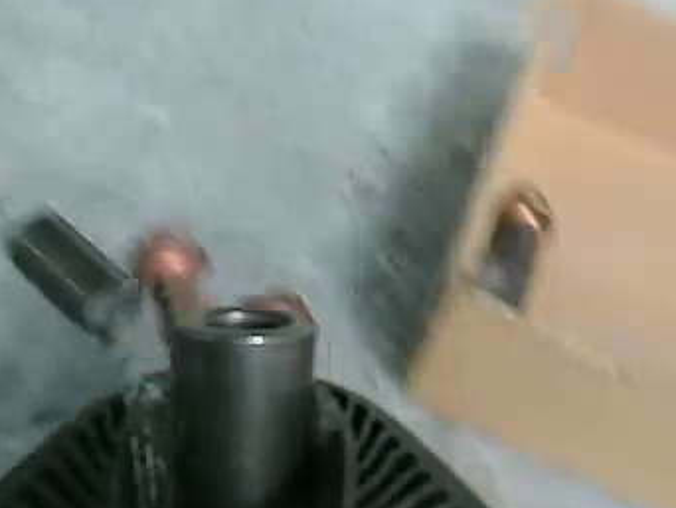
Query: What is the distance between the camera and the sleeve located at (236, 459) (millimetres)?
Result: about 110 mm
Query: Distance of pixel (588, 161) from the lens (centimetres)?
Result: about 31.5 cm
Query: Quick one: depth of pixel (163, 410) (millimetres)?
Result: about 111 mm
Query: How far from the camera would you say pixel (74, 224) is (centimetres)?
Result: about 24.5 cm
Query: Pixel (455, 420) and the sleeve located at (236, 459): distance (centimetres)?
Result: about 13.0 cm
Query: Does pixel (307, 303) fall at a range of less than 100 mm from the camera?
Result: no
